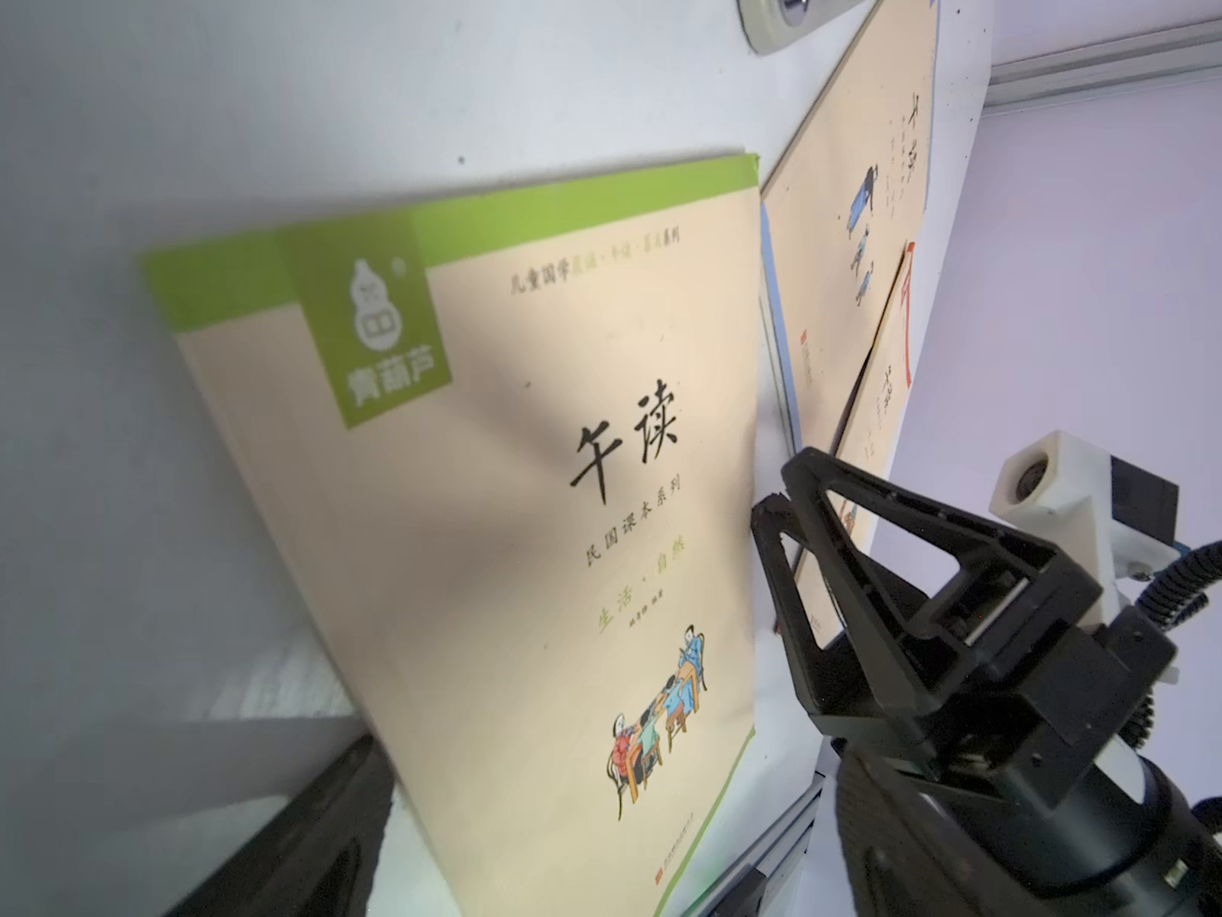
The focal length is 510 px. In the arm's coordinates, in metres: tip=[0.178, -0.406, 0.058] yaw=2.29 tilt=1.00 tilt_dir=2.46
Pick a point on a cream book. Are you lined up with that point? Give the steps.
Cream book: pixel (486, 507)
Spot straight below the gripper: (485, 688)
Gap right in the image ≈ 0.004 m
Gap up in the image ≈ 0.039 m
Image right, in the arm's axes = (cos(yaw), sin(yaw)) = (cos(2.29), sin(2.29)) = (-0.659, 0.752)
Image up, in the arm's axes = (-sin(yaw), cos(yaw)) = (-0.752, -0.659)
Move = gap right × image right + gap up × image up = 0.004 × (-0.659, 0.752) + 0.039 × (-0.752, -0.659) = (-0.032, -0.023) m
Target = tip + move = (0.178, -0.406) + (-0.032, -0.023) = (0.146, -0.429) m
Length of the move = √((-0.032)² + (-0.023)²) = 0.039 m
Lined up (within 0.02 m)? 0.039 ≥ 0.02, so no
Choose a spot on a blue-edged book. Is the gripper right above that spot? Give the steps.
Blue-edged book: pixel (835, 262)
Spot straight below the gripper: (485, 688)
Gap right in the image ≈ 0.213 m
Gap up in the image ≈ 0.087 m
Image right, in the arm's axes = (cos(yaw), sin(yaw)) = (cos(2.29), sin(2.29)) = (-0.659, 0.752)
Image up, in the arm's axes = (-sin(yaw), cos(yaw)) = (-0.752, -0.659)
Move = gap right × image right + gap up × image up = 0.213 × (-0.659, 0.752) + 0.087 × (-0.752, -0.659) = (-0.206, 0.103) m
Target = tip + move = (0.178, -0.406) + (-0.206, 0.103) = (-0.028, -0.303) m
Length of the move = √((-0.206)² + 0.103²) = 0.230 m
Lined up (within 0.02 m)? 0.230 ≥ 0.02, so no
